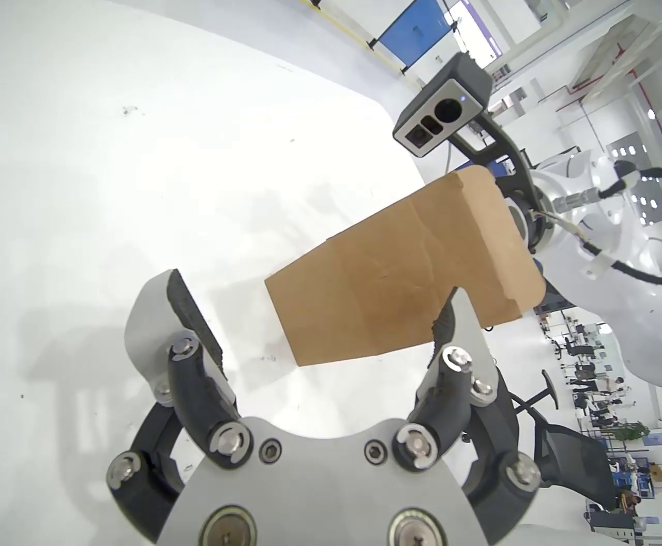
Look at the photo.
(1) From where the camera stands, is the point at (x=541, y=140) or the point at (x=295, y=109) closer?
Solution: point at (x=295, y=109)
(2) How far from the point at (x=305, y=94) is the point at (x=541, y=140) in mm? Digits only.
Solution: 6765
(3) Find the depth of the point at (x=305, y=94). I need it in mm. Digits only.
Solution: 367
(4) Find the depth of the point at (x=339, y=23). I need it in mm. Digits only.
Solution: 2790
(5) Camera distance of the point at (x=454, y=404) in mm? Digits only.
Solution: 66
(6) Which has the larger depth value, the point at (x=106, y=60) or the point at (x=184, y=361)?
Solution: point at (x=106, y=60)
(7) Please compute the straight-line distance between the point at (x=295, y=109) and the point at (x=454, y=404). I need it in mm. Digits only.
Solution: 387
